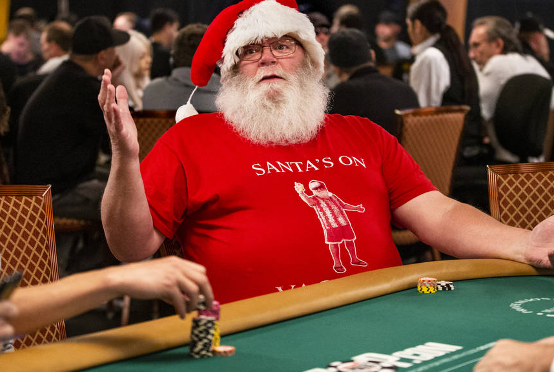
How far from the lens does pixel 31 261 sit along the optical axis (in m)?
2.41

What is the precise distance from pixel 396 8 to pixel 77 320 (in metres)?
11.0

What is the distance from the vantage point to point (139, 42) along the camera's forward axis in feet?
21.1

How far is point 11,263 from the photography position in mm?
2386

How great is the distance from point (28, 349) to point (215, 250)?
1.00 meters

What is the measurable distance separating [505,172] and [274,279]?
37.9 inches

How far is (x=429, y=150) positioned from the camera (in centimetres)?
435

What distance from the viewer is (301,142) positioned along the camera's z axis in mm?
2713

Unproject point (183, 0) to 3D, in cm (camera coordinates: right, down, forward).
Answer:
(-182, -360, 1684)

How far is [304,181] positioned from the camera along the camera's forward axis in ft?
8.41

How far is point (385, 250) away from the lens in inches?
102

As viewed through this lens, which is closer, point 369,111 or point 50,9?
point 369,111

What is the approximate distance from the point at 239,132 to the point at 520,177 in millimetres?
969

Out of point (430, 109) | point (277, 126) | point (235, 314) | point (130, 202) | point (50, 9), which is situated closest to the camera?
point (235, 314)

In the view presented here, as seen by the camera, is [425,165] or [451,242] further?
[425,165]

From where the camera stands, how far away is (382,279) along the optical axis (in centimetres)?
214

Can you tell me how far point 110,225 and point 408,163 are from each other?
997 millimetres

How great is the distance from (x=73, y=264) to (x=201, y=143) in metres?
2.54

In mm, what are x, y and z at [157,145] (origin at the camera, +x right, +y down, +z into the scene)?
(-360, -121, 2611)

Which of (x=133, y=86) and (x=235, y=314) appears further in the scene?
(x=133, y=86)

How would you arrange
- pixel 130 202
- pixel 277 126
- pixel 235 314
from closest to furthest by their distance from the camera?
pixel 235 314 < pixel 130 202 < pixel 277 126

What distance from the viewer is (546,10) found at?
11.2 m

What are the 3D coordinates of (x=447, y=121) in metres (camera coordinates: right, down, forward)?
(0.86, -0.33, 4.39)
